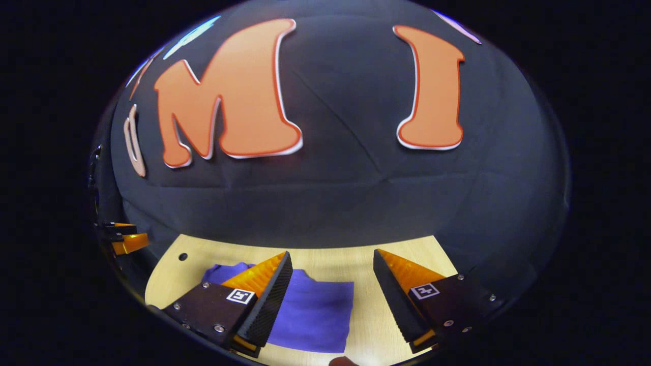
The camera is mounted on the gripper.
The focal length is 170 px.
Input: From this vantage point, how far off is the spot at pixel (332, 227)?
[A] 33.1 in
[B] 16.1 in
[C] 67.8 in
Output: [B]
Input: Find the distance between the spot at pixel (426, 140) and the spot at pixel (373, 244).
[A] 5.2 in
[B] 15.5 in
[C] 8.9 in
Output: [B]
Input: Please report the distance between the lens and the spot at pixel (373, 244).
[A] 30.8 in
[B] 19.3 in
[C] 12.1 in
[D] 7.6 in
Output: [B]
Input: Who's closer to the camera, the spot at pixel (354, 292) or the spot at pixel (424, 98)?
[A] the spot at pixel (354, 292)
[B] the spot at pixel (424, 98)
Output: [B]
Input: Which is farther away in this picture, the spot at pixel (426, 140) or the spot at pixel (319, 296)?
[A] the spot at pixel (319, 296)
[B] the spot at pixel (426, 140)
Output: [A]
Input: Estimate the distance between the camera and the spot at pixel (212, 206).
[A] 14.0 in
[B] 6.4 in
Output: [A]
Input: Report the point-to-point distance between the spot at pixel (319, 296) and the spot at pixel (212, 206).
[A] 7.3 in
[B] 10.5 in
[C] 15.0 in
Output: [C]
